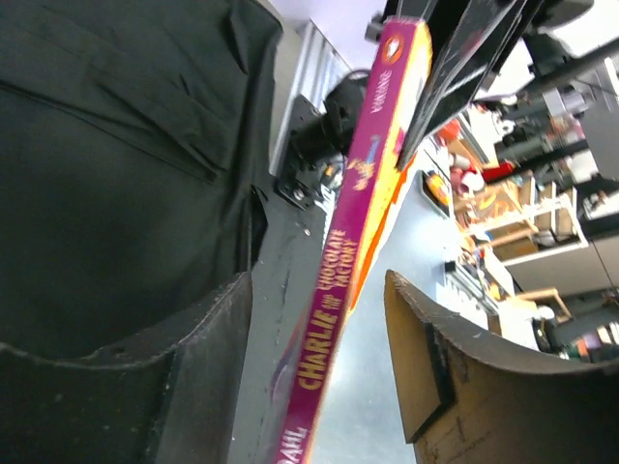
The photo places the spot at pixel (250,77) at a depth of 40.6 centimeters.
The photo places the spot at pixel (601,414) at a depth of 3.9 centimeters.
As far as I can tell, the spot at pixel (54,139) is 25.5 centimeters from the camera.
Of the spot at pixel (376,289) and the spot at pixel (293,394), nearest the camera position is the spot at pixel (293,394).
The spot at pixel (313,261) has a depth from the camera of 50.9 centimeters.
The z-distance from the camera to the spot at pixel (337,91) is 46.4 centimeters.
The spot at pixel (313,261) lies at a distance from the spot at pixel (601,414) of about 47.1 centimeters.
